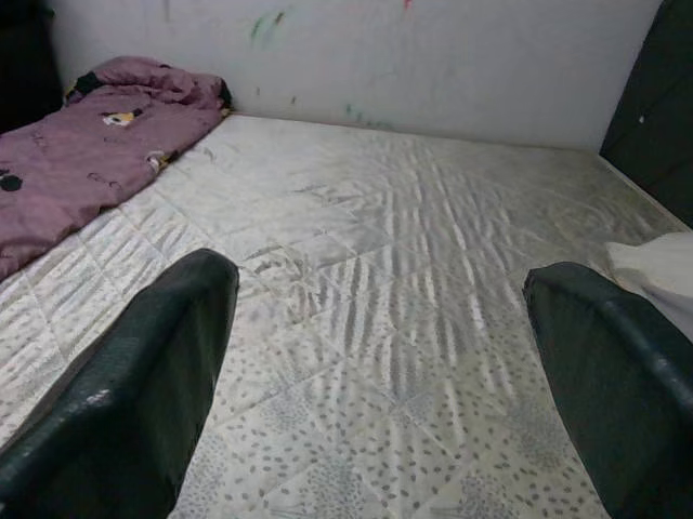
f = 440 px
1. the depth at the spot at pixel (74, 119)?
About 1249 mm
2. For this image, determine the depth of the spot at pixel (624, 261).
About 817 mm
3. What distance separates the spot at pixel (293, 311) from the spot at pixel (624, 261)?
About 617 mm
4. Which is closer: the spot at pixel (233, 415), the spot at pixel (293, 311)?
The spot at pixel (233, 415)
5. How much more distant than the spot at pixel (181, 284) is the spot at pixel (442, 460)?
About 423 mm
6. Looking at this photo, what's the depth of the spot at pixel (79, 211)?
About 849 mm
